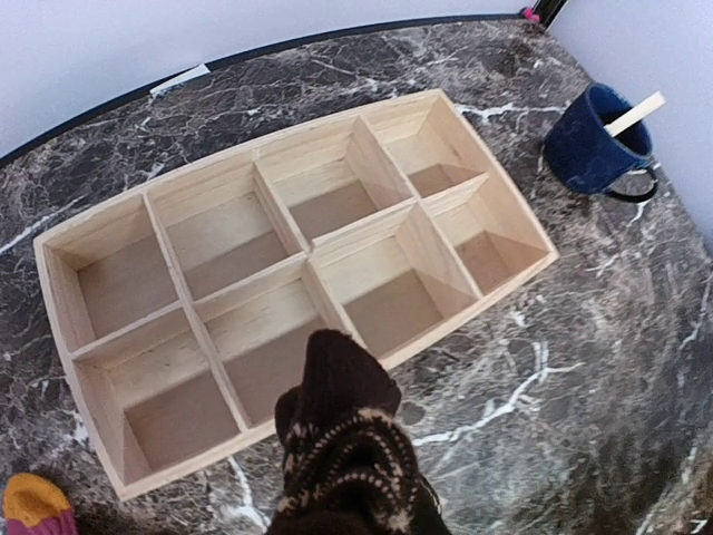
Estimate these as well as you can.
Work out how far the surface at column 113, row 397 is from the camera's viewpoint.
19.9 cm

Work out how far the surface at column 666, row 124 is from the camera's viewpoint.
40.1 cm

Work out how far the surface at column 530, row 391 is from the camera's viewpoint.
26.0 cm

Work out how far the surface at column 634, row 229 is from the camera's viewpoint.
34.7 cm

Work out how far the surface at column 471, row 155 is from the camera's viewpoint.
27.4 cm

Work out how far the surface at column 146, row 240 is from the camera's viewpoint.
24.4 cm

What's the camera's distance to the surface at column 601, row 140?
27.5 cm

